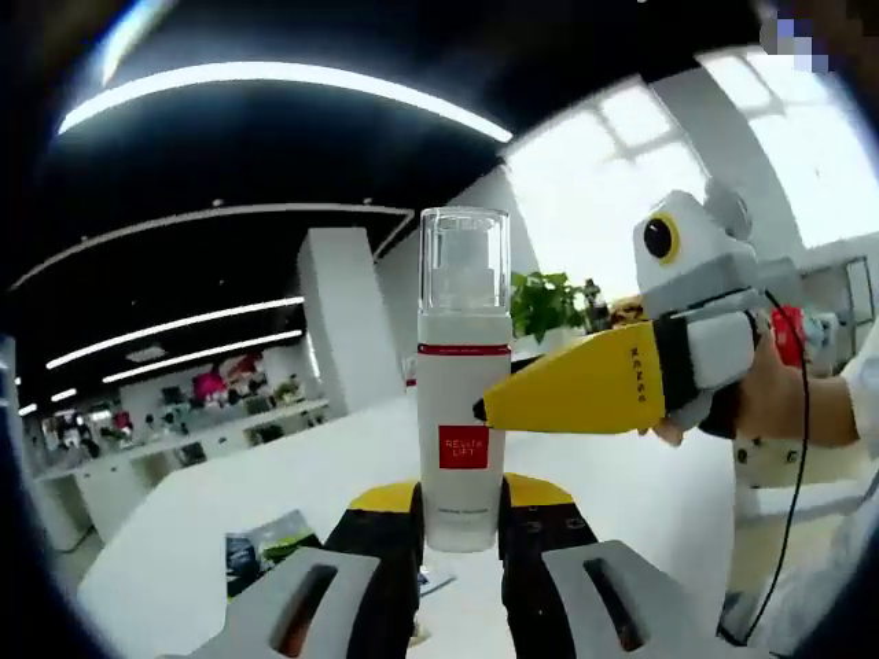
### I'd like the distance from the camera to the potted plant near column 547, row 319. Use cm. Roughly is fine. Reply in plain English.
Looks like 94 centimeters.

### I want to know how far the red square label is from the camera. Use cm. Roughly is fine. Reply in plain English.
Somewhere near 9 centimeters.

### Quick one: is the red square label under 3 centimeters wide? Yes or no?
Yes

